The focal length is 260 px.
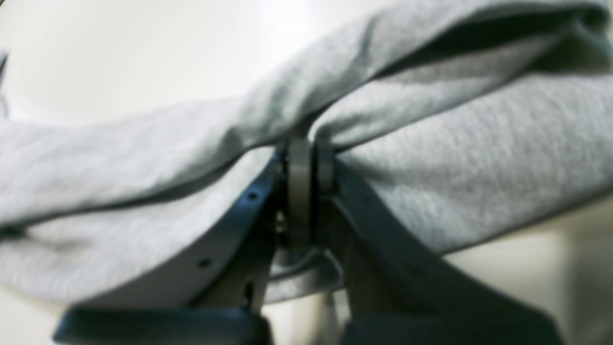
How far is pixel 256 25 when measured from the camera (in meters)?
0.193

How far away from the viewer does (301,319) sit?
11.6 cm

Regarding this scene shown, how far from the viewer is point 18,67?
0.772ft

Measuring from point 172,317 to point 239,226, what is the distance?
3.2cm

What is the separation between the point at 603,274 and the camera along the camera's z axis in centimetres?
10.2

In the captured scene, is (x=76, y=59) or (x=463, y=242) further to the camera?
(x=76, y=59)

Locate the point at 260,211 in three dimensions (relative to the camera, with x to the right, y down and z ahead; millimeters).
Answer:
(-14, 11, 78)

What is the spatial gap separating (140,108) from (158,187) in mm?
80

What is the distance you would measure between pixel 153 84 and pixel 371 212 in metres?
0.190

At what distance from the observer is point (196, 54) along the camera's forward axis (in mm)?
193

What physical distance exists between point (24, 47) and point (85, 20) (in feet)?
0.222

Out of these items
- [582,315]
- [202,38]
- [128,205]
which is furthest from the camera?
[202,38]

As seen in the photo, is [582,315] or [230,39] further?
[230,39]

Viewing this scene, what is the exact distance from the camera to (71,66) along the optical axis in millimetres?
219

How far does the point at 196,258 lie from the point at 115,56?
23.2 cm

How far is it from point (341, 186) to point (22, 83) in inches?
12.07

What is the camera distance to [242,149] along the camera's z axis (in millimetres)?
139

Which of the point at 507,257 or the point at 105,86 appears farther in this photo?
the point at 105,86

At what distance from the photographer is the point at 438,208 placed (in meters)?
0.110

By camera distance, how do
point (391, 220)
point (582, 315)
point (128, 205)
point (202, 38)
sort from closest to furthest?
point (391, 220), point (582, 315), point (128, 205), point (202, 38)

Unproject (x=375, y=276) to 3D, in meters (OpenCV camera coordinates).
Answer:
(0.016, 0.024, 0.062)

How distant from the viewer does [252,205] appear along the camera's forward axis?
0.079 meters

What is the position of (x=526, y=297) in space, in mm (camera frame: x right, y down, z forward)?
(88, 50, 105)
